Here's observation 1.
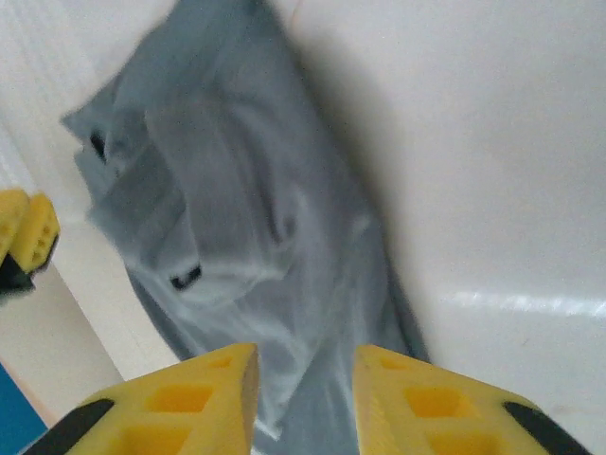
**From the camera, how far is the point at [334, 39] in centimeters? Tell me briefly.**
About 13.9 centimeters.

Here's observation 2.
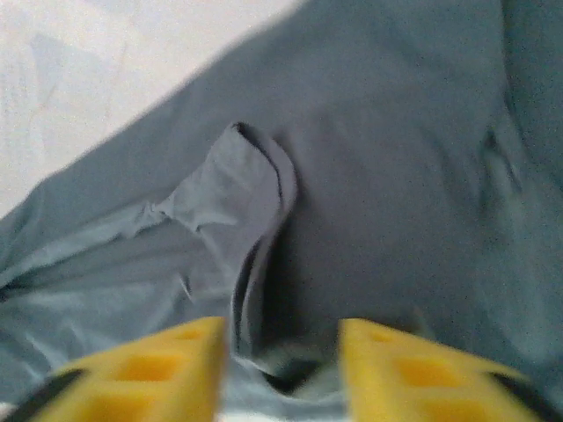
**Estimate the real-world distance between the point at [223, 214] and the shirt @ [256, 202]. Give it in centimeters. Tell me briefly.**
I'd say 2.9 centimeters.

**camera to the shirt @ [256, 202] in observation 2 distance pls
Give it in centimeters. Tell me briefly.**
It's 22.7 centimeters away.

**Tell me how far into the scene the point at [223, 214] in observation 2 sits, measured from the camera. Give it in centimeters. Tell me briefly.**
Roughly 24.1 centimeters.

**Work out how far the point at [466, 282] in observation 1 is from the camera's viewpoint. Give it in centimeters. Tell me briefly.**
Estimated at 15.0 centimeters.

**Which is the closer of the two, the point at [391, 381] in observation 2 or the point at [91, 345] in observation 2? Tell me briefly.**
The point at [391, 381] in observation 2, by the look of it.

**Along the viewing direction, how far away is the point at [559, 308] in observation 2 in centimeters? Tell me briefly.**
Roughly 15.3 centimeters from the viewpoint.

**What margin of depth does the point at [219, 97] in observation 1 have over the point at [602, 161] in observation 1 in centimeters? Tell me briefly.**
The point at [219, 97] in observation 1 is 6.3 centimeters farther back.

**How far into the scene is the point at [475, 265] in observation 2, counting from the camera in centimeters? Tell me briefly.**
Around 17.0 centimeters.

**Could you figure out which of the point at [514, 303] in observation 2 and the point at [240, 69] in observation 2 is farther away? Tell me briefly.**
It's the point at [240, 69] in observation 2.

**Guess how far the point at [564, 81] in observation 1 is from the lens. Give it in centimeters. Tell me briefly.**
Its depth is about 10.3 centimeters.

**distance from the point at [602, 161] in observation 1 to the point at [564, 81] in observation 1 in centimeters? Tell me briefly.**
2.5 centimeters or so.

